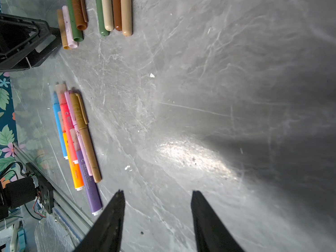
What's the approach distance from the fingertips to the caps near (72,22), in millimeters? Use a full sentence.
The gripper's remaining advance to be level with the caps near (72,22) is 185 mm.

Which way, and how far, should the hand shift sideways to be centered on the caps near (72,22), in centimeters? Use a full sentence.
Compared with the fingertips, the caps near (72,22) sits off to the side by 11.6 cm left.

